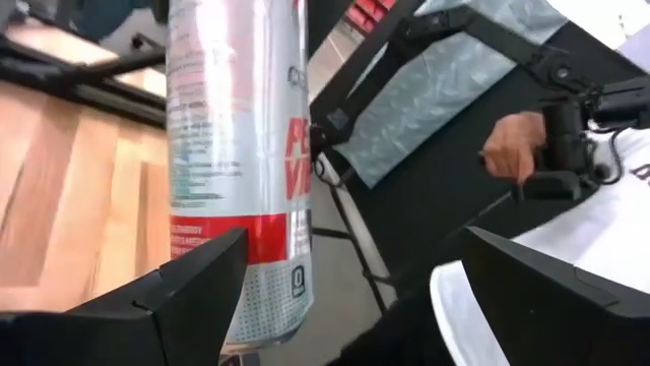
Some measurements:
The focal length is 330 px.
Operator: Let me check the distance from point x=177, y=217 to the can at x=239, y=153.
Robot: About 1.4 inches.
Operator: Let me check the distance from point x=539, y=326 to point x=230, y=29.
Robot: About 5.2 inches.
Operator: Let me check the distance from point x=176, y=73 to point x=270, y=321.
Robot: About 4.1 inches.
Operator: Let me check the distance from point x=395, y=238 to point x=427, y=203.
Robot: About 13.0 inches.
